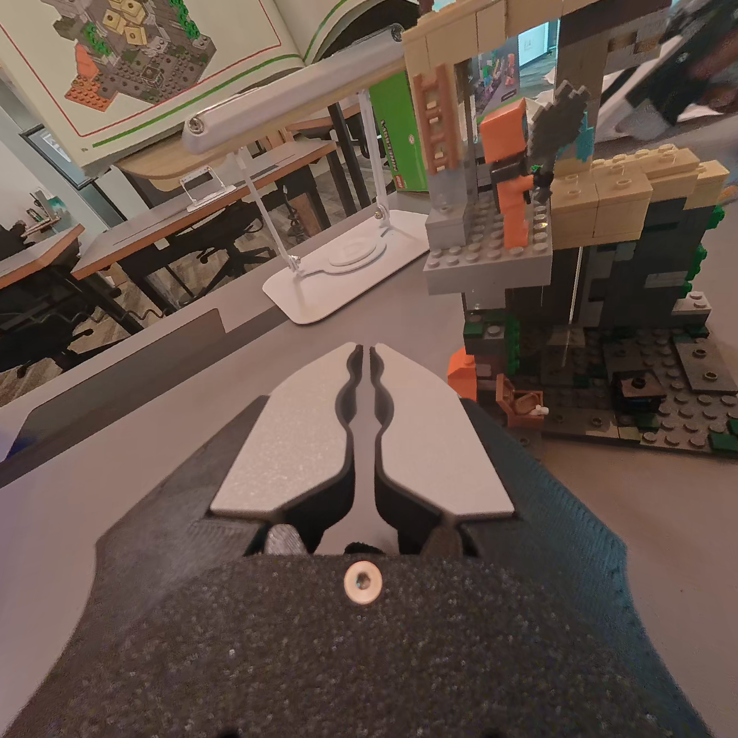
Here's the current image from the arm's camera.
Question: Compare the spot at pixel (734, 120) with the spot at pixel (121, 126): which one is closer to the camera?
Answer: the spot at pixel (121, 126)

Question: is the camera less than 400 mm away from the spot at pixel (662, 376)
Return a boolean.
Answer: true

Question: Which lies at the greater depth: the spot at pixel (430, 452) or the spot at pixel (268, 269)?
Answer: the spot at pixel (268, 269)

